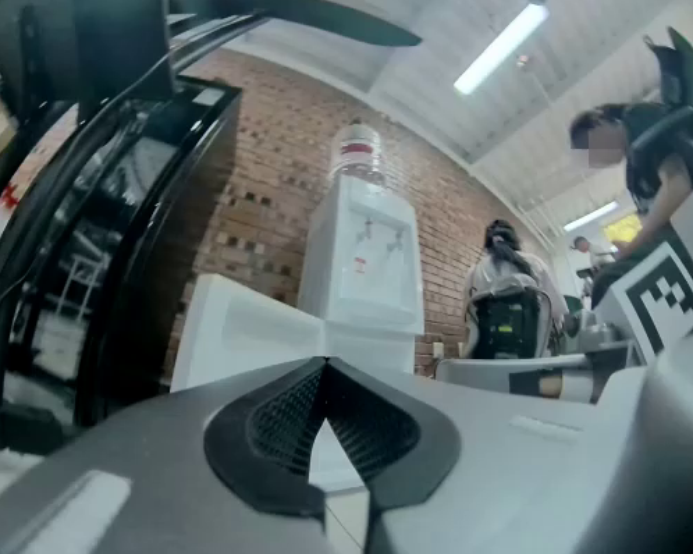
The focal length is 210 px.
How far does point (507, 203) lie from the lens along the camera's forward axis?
284.6 centimetres

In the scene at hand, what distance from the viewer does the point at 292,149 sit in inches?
39.60

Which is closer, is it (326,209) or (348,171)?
(326,209)

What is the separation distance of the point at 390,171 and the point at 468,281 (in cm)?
91.3

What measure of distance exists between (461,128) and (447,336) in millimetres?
2451

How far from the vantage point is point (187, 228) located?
469 mm

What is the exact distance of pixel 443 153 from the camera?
80.64 inches

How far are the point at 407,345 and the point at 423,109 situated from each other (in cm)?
255.1

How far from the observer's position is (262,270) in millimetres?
768

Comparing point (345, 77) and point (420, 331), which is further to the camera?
point (345, 77)

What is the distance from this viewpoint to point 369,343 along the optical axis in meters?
0.473

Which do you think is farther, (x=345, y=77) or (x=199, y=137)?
(x=345, y=77)

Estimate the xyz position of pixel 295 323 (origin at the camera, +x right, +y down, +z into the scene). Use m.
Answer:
(-0.086, 0.081, 0.348)

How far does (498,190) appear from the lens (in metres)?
2.748

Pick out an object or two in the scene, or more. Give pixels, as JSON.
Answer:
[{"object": "door", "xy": [244, 333]}]

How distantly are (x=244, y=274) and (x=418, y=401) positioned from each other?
77.5cm

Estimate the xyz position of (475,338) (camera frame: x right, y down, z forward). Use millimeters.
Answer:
(538, 262, 809)

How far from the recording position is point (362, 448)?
3.22 inches
